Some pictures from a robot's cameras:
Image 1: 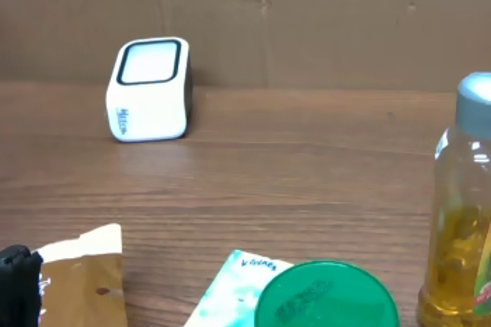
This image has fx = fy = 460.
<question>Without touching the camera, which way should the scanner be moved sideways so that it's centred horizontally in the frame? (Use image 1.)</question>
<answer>right</answer>
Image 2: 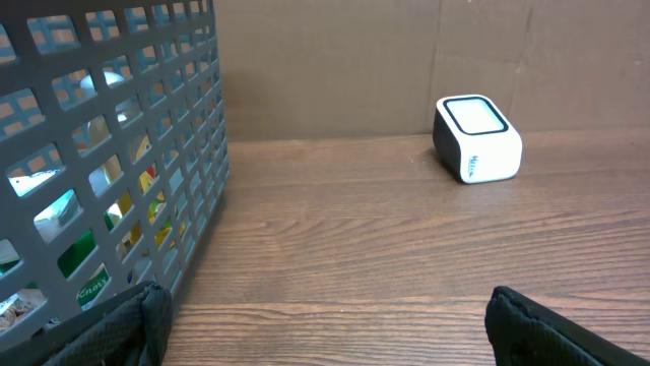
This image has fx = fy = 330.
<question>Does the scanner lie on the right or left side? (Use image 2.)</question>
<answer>right</answer>
